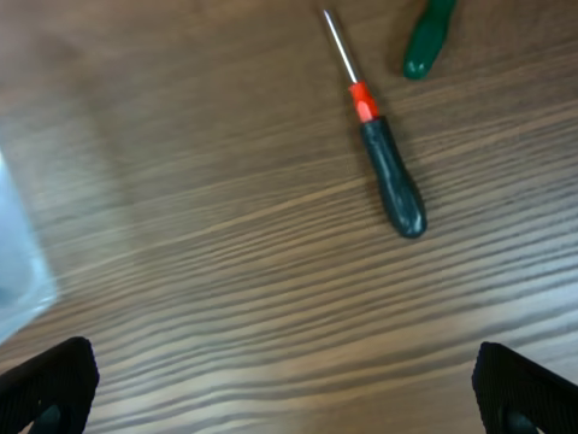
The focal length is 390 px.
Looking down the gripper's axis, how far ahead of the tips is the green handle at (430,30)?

16.6 centimeters

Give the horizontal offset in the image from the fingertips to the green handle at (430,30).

8.0 centimeters to the right

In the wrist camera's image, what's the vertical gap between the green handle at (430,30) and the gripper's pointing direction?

7.5 centimeters up

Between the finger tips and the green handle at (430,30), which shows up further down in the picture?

the finger tips

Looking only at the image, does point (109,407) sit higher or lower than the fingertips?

lower

